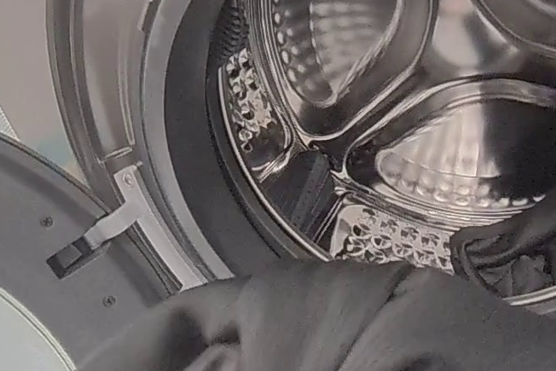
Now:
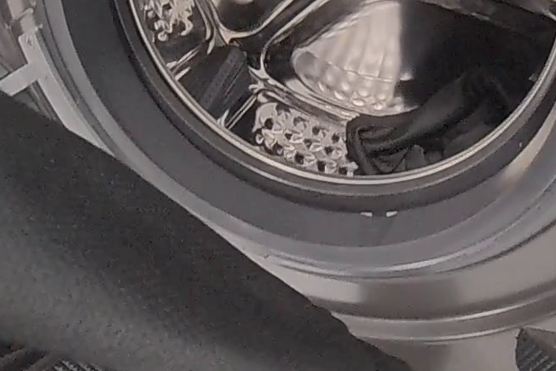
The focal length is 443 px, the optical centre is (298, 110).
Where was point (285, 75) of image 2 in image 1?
[370, 178]
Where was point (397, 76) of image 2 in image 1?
[484, 172]
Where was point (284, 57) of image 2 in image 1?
[367, 159]
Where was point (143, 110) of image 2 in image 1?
[249, 246]
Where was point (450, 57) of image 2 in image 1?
[540, 152]
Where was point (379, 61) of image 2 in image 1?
[466, 159]
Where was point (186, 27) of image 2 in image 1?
[265, 133]
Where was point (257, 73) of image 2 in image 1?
[340, 176]
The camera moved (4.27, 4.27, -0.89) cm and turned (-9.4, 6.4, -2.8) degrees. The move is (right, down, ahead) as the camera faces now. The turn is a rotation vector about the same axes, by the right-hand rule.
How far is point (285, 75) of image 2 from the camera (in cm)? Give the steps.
Match in image 1: (370, 178)
Lens distortion: small
Corrected for the turn = (370, 178) rotated by (9.4, -6.4, 2.8) degrees = (318, 107)
Shift in x = 318 - 285 = 33 px
Pixels from centre = 318 - 298 = 20 px
Depth = (focal length · move right - pixels from centre · move ahead) / shift = (443 · 4.27 - 20 · (-0.89)) / 33 = (1891.61 - (-17.8)) / 33 = 1909.41 / 33 = 57.9 cm
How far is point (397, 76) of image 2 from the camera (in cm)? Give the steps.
Match in image 1: (484, 172)
Lens distortion: too large to triangulate
Estimated depth ≈ 54.5 cm
